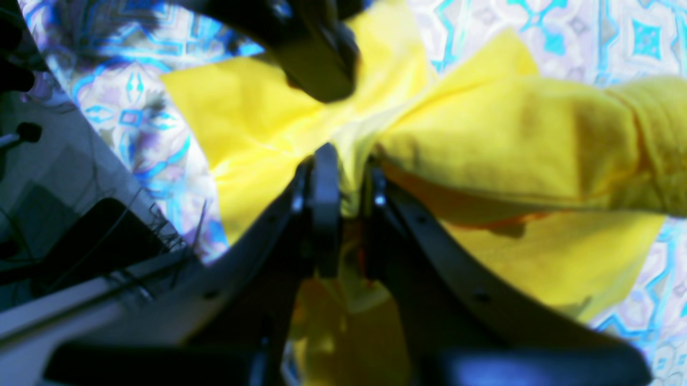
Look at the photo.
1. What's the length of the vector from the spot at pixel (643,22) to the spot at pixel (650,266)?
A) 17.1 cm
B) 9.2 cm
A
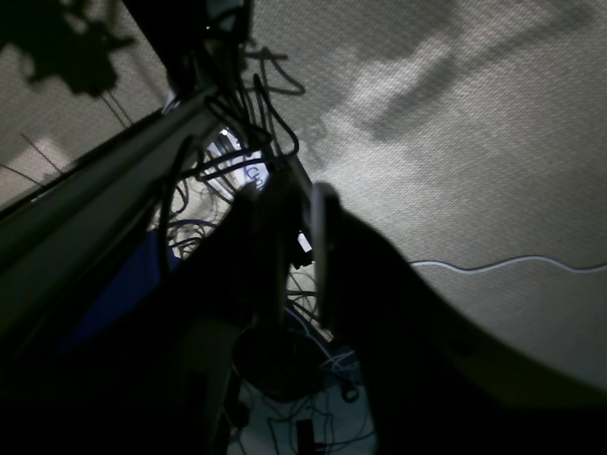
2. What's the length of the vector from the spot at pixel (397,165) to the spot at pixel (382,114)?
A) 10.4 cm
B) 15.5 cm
A
